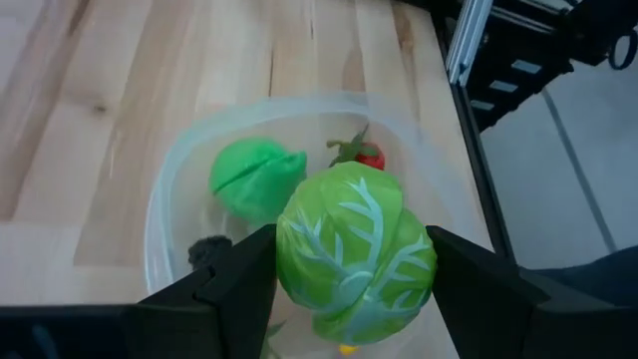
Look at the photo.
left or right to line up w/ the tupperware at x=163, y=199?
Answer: left
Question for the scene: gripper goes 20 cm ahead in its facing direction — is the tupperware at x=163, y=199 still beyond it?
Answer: nope
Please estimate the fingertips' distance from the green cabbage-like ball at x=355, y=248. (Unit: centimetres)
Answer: 2.3 cm
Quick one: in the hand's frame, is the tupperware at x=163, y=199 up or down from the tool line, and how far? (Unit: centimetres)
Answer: down 2.9 cm
